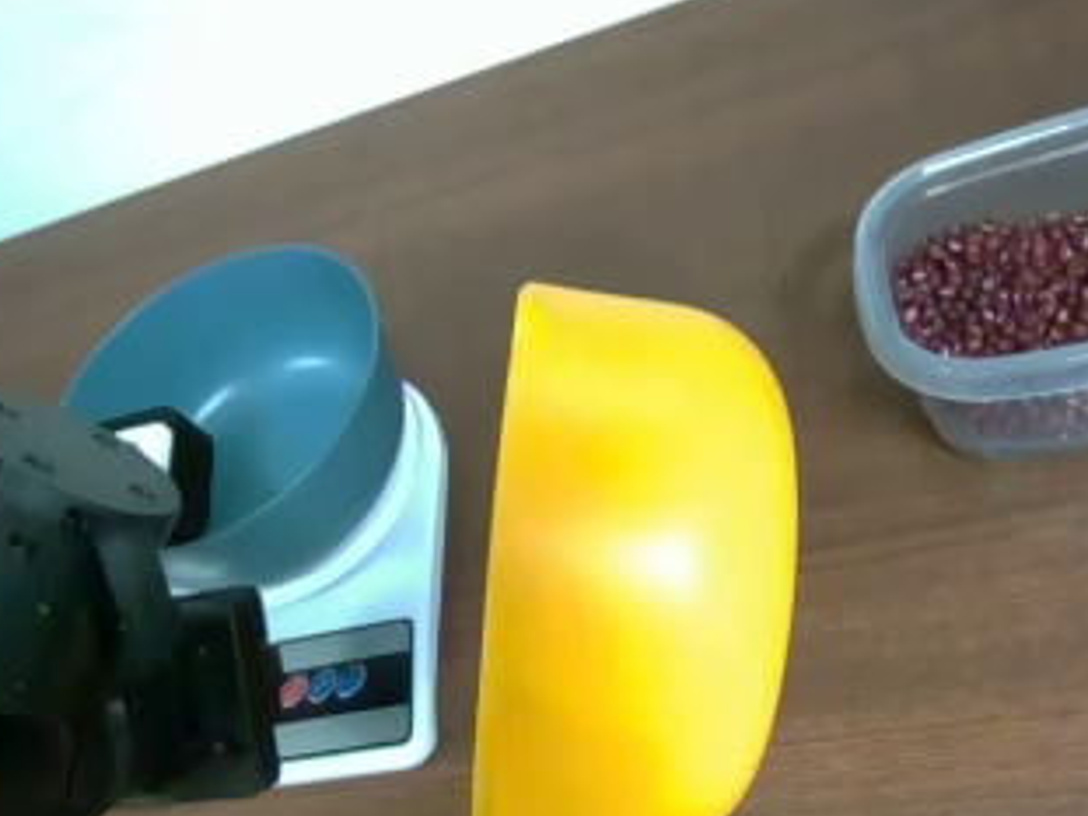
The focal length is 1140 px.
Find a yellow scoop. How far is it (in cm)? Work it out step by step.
Position in the image: (641, 502)
Endpoints: (485, 638), (782, 665)
Size in pixels = √((782 − 485)² + (665 − 638)²) = 298 px
Actual size ≈ 2.7 cm
Distance from the camera = focal length × actual size / size in pixels = 1140 × 2.7 / 298 = 10.3 cm
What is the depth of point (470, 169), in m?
0.684
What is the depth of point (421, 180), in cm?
69.6
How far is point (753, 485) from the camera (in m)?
0.100
